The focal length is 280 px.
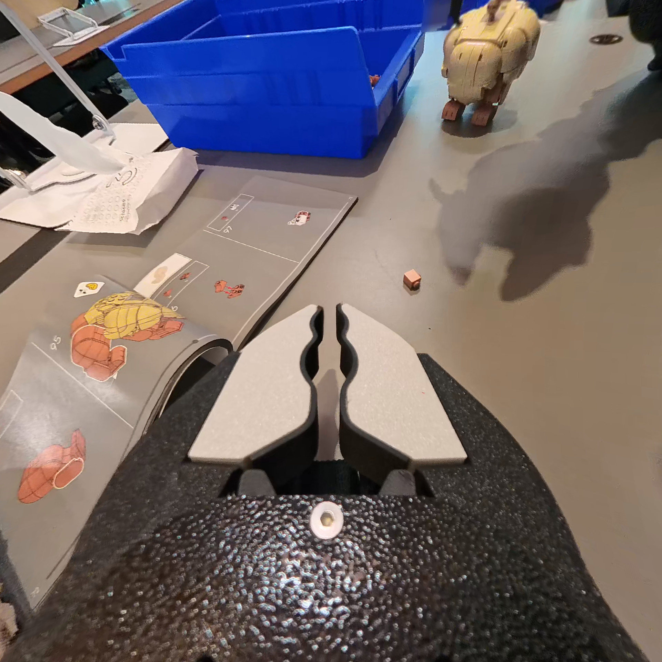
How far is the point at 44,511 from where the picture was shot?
0.509 feet

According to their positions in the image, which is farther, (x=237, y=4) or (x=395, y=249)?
(x=237, y=4)

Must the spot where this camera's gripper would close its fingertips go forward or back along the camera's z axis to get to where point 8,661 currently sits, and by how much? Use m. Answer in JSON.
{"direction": "back", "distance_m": 0.105}

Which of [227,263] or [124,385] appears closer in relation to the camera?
[124,385]

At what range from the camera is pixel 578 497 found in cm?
12.9

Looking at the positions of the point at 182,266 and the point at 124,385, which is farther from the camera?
the point at 182,266

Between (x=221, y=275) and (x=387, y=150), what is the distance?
8.77 inches

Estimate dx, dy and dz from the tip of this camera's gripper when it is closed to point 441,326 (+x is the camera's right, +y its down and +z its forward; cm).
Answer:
(7.4, 0.8, 4.2)

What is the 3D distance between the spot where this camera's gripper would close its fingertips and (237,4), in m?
0.506

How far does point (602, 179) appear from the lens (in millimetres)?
231

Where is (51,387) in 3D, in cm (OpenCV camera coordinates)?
(-17.8, 3.6, 17.7)

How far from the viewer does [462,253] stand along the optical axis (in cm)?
21.3

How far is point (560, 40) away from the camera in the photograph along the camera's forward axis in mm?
373

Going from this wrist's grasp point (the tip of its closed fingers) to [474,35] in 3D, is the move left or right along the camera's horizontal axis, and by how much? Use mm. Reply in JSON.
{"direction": "right", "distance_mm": 128}

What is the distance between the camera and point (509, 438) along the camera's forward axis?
67 mm

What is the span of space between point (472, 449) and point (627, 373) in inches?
6.19

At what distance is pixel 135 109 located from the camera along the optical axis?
47.1 centimetres

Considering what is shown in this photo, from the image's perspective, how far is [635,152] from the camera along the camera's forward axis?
0.241 m

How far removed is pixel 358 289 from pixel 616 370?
0.519 feet

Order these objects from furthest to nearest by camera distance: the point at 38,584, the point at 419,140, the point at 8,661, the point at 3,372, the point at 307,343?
the point at 419,140 → the point at 3,372 → the point at 38,584 → the point at 307,343 → the point at 8,661

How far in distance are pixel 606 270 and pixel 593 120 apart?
199mm

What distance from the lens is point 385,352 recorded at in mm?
95

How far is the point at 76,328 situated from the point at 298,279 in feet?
0.493

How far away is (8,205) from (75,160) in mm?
128

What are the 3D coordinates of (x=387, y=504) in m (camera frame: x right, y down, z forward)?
(0.010, 0.032, 0.051)

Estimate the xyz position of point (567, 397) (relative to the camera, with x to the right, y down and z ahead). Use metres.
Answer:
(0.129, 0.036, 0.152)

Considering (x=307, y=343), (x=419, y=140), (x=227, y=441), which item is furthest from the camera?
(x=419, y=140)
